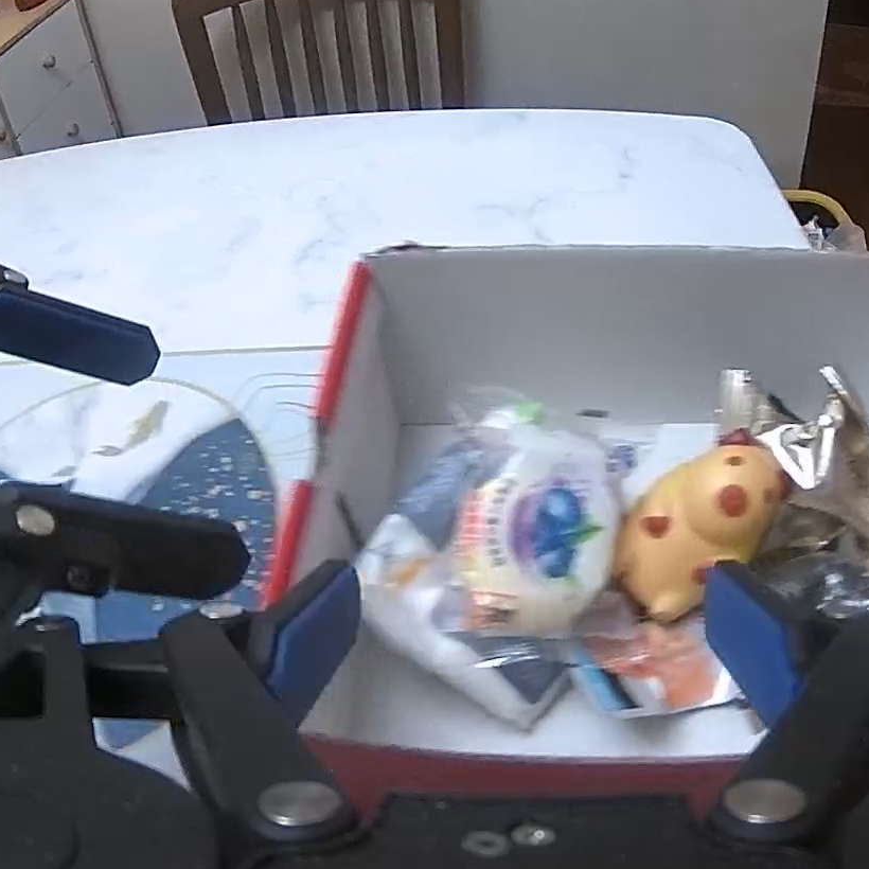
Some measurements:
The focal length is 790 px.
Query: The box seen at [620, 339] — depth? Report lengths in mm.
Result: 366
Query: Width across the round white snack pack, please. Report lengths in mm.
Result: 55
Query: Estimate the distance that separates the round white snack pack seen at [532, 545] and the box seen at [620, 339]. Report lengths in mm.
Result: 130
